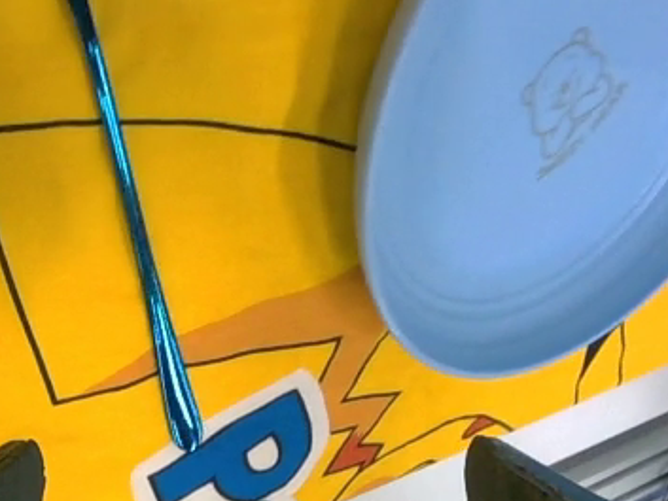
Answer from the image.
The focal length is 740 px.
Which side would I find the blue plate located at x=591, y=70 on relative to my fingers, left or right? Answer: right
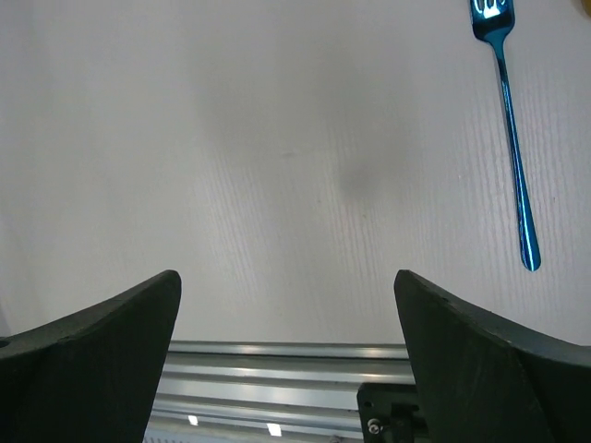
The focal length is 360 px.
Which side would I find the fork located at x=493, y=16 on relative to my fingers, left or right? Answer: right
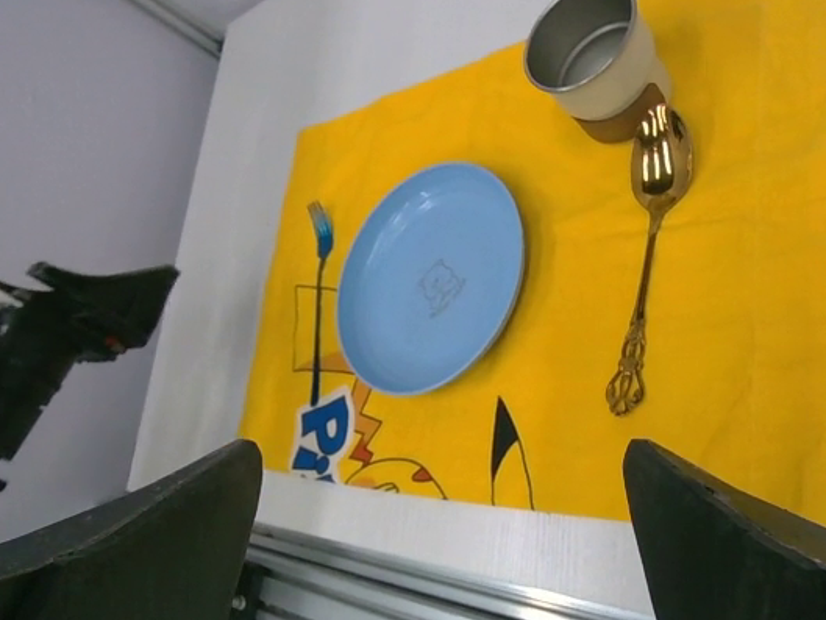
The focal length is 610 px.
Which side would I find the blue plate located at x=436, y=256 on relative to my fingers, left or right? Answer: left
